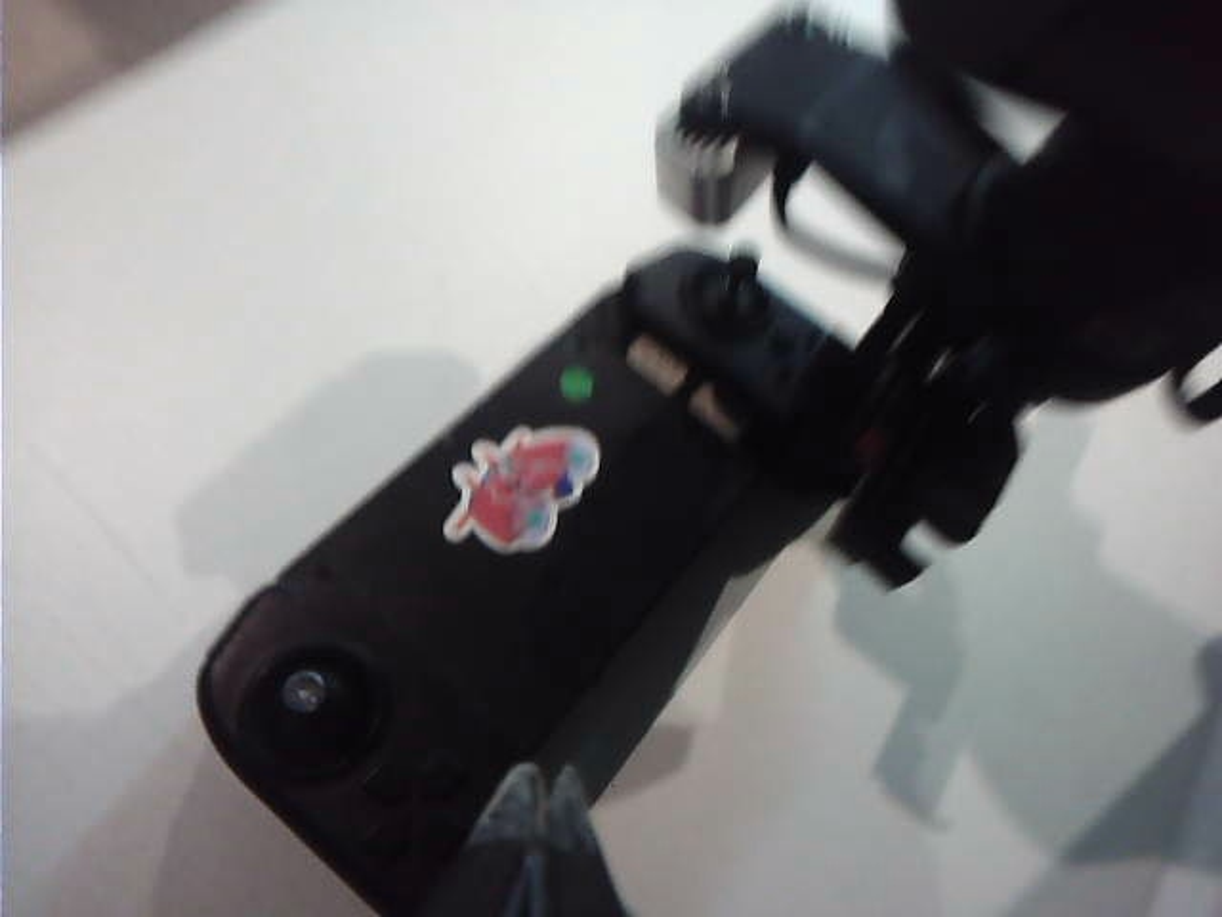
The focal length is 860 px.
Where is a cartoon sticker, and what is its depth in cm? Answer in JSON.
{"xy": [524, 478], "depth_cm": 24.7}
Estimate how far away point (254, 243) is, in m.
0.29
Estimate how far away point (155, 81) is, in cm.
30.7
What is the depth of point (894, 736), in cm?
27.4
